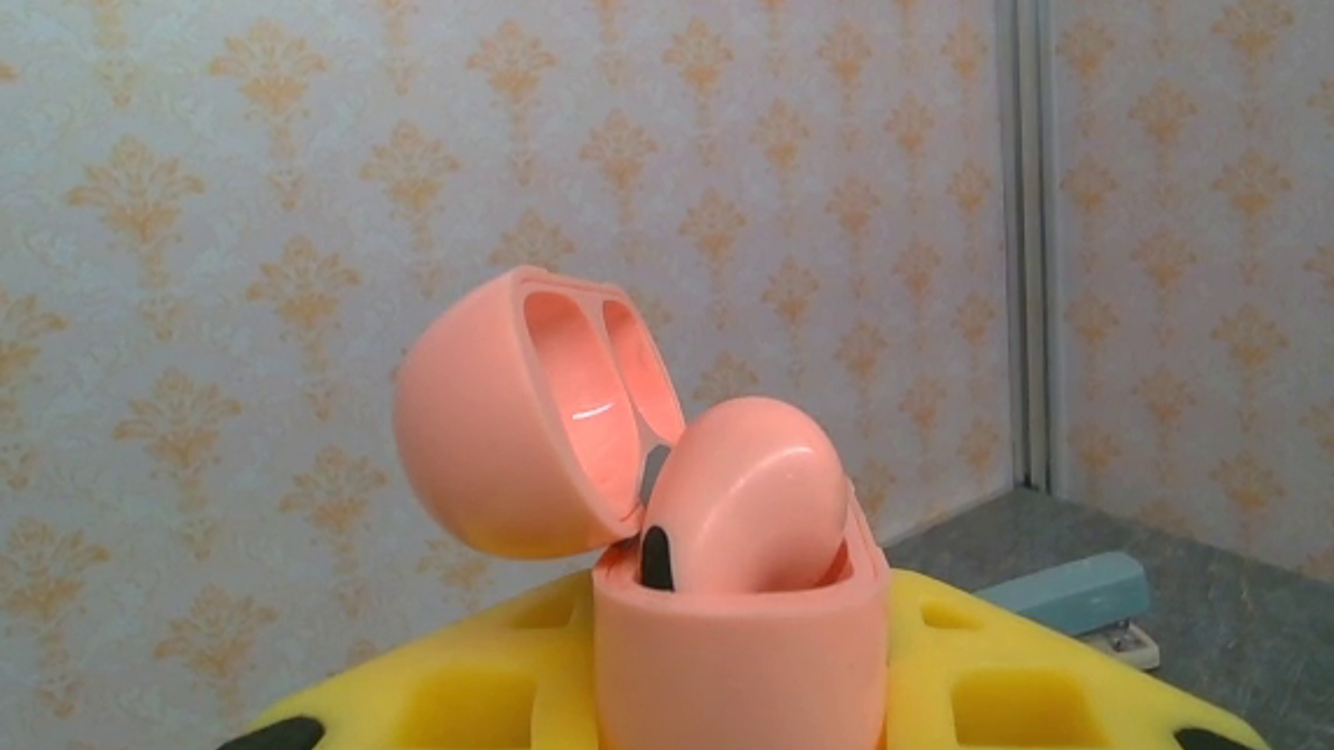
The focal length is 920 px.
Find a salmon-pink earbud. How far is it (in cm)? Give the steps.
Pixel: (748, 508)
Endpoints: (653, 494), (848, 494)
Apparent size = 848 - 653 = 195 px
True size ≈ 1.5 cm
Distance from the camera = focal length * true size / apparent size = 920 * 1.5 / 195 = 7.1 cm
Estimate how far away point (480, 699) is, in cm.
7.0
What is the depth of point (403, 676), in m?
0.07
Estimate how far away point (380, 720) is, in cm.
6.2
